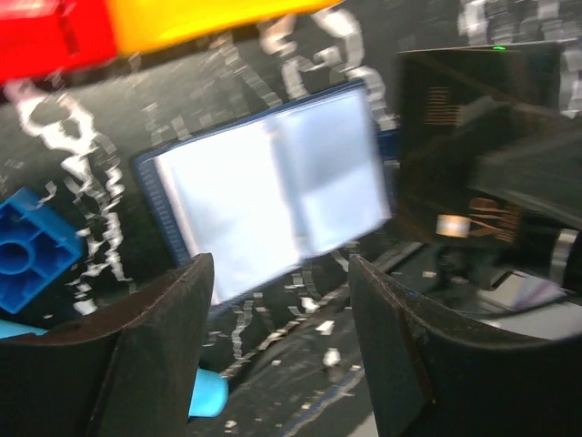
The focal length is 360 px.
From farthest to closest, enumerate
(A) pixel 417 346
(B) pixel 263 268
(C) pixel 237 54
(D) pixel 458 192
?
1. (B) pixel 263 268
2. (C) pixel 237 54
3. (D) pixel 458 192
4. (A) pixel 417 346

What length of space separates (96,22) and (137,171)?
2.93 inches

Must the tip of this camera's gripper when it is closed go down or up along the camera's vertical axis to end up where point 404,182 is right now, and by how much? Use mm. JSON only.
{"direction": "up", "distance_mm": 35}

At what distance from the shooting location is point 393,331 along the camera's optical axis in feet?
0.298

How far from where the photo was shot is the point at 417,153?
0.149 meters

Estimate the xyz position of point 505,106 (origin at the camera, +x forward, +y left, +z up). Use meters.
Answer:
(0.131, -0.082, 0.042)

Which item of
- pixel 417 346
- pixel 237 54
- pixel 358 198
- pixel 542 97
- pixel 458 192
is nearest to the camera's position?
pixel 417 346

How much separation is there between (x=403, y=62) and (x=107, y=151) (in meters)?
0.142

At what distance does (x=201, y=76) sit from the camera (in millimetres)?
191

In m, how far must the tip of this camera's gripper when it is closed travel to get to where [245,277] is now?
0.079

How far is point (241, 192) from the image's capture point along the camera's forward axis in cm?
21.0

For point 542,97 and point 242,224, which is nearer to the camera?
point 542,97

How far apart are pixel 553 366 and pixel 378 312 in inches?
2.49

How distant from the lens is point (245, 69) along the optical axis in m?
0.203

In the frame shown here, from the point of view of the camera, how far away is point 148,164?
0.187 m

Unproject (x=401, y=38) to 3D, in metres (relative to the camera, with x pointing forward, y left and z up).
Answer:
(0.252, -0.084, 0.130)

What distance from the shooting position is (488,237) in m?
0.158

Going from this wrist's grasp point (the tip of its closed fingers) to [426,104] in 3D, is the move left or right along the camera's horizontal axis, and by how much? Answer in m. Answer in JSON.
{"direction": "right", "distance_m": 0.057}

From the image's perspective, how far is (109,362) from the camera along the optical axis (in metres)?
0.062

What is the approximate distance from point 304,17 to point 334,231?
0.136 meters

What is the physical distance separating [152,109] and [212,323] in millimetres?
131

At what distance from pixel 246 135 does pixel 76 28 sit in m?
0.096

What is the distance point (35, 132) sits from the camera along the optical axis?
0.161 metres

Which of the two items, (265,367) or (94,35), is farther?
(265,367)

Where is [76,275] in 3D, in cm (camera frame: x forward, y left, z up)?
(18.1, 10.6, -2.8)

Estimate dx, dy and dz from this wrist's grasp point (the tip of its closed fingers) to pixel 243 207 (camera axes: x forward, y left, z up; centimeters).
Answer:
(6.4, 2.3, 2.7)

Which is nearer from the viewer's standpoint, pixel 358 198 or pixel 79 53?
pixel 79 53
